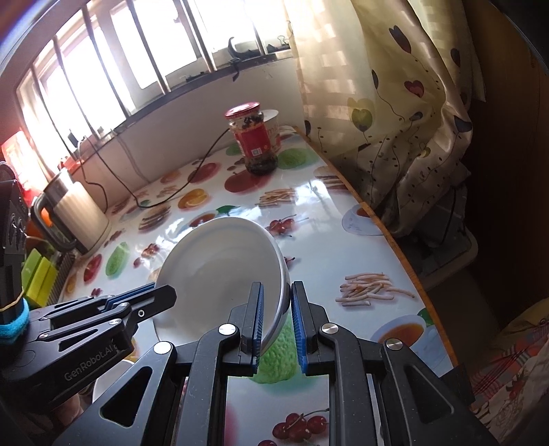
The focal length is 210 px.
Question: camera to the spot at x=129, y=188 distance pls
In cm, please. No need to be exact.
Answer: roughly 57 cm

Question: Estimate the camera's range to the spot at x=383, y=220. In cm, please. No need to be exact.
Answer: roughly 45 cm

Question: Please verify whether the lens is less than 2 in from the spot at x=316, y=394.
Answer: no

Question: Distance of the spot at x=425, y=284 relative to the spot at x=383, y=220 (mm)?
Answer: roughly 254 mm

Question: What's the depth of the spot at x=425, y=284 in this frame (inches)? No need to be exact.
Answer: roughly 19 in

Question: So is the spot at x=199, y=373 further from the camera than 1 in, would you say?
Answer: yes

